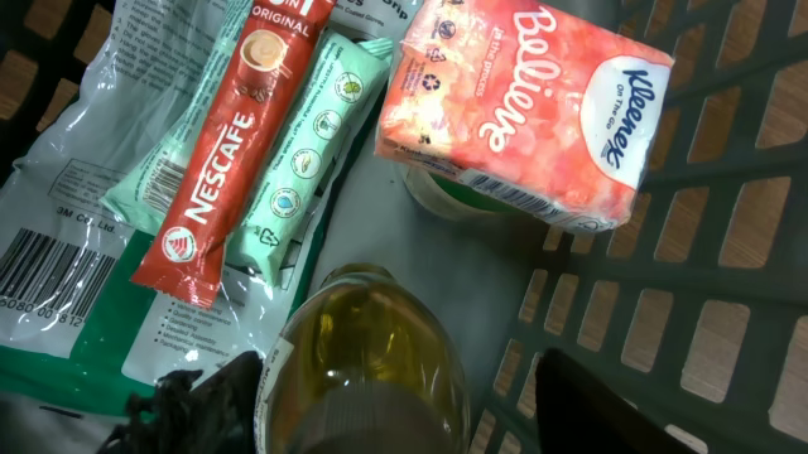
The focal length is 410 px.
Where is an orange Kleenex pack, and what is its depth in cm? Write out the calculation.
Position in the image: (524, 106)
Edge pixels: (393, 69), (650, 144)
Apparent size = √((650 - 393)² + (144 - 69)²) = 268 px
Actual size ≈ 7.2 cm
Distance from the camera = focal length · actual size / apparent size = 410 · 7.2 / 268 = 11.0 cm
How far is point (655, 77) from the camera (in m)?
0.11
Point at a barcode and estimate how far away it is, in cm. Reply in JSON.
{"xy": [51, 278], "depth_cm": 16.9}
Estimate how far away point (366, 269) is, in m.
0.21
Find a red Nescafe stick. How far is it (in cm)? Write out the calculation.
Position in the image: (234, 140)
Edge pixels: (202, 129), (267, 155)
Apparent size = √((267 - 202)² + (155 - 129)²) = 70 px
Actual size ≈ 2.6 cm
Distance from the camera = focal length · actual size / apparent size = 410 · 2.6 / 70 = 15.2 cm
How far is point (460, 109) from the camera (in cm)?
10.6
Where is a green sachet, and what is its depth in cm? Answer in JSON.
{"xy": [304, 151], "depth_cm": 17.2}
